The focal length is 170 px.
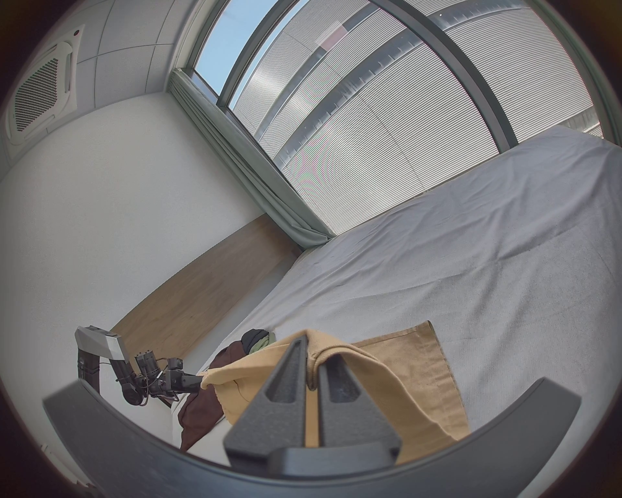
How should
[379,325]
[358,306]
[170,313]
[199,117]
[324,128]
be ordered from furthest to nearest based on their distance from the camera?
[199,117] → [324,128] → [170,313] → [358,306] → [379,325]

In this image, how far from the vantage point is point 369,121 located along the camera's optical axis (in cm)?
79.8

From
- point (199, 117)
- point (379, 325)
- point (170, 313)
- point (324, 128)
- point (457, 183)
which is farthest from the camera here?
point (199, 117)

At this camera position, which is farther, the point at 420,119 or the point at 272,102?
the point at 272,102

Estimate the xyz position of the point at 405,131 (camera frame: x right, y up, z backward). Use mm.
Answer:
(536, 655, -736)

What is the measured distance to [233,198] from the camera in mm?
1276

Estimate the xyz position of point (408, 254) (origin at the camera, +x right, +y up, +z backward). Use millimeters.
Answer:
(300, -16, -464)

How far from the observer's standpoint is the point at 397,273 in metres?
0.432

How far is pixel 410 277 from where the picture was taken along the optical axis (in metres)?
0.378

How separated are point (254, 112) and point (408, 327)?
1.697 meters

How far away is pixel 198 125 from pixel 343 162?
1380 mm

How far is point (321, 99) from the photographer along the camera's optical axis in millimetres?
861

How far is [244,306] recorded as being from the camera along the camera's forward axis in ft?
3.357

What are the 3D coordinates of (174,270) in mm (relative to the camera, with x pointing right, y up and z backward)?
(-833, -128, -858)

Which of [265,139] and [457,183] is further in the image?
[265,139]

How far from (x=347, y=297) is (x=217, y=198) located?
121.1 centimetres

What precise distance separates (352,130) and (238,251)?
109.4 centimetres

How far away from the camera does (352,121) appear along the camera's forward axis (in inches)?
33.26

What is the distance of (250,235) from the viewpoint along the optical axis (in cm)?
123.9

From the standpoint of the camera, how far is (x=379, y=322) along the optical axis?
33.4 cm

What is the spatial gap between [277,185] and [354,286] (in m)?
0.971

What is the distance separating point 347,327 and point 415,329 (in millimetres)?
172

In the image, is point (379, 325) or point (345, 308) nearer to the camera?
point (379, 325)
